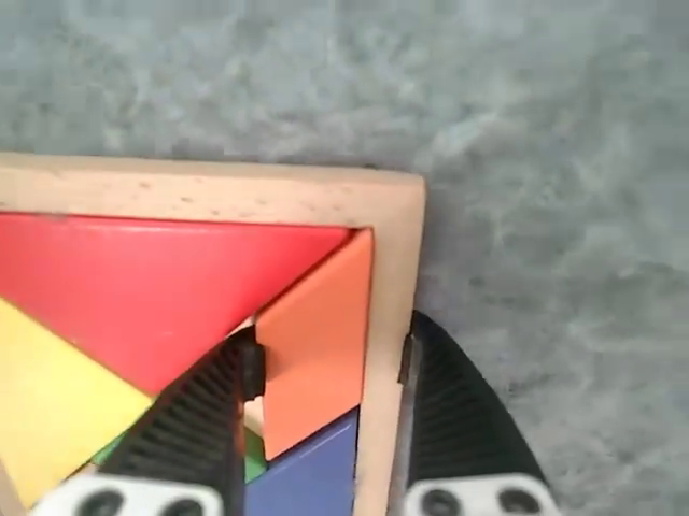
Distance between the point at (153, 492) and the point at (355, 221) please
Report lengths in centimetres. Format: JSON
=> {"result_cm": 6.6}
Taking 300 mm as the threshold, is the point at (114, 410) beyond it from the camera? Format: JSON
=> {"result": false}
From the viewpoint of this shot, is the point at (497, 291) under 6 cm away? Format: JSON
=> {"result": false}
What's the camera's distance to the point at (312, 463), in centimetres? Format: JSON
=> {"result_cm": 14.0}
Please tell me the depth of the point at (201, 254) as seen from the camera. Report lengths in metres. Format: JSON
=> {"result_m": 0.117}
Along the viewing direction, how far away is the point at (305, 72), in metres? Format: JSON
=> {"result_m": 0.099}
